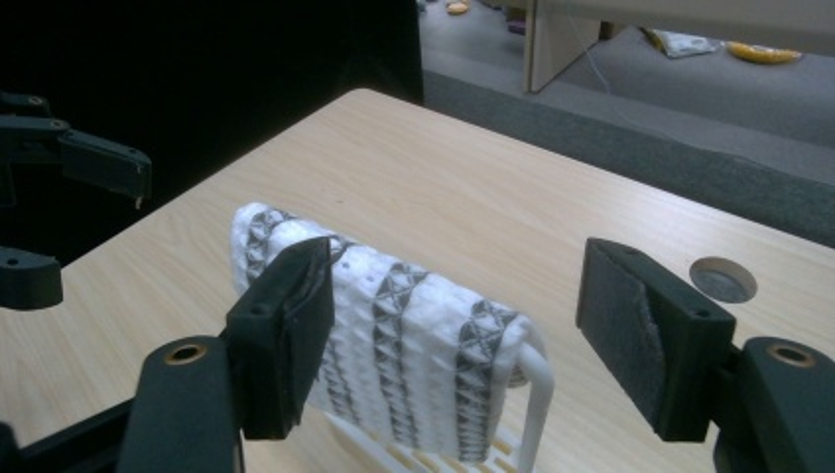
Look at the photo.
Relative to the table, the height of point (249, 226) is 20 centimeters.
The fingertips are 23 centimeters off the table.
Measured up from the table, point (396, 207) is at 0 centimeters.
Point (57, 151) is 22 centimeters above the table.
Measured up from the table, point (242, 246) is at 19 centimeters.
